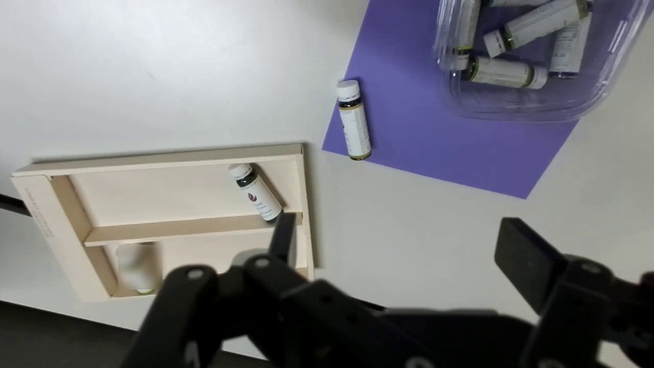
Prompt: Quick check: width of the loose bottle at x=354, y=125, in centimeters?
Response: approximately 2.4cm

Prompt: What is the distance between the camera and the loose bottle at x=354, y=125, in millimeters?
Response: approximately 365mm

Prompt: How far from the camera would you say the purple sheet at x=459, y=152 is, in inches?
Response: approximately 16.4in

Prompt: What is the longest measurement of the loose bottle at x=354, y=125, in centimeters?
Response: approximately 8.1cm

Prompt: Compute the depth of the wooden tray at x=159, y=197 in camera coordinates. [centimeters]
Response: approximately 41.6cm

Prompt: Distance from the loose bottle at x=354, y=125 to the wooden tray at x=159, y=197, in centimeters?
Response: approximately 23.1cm

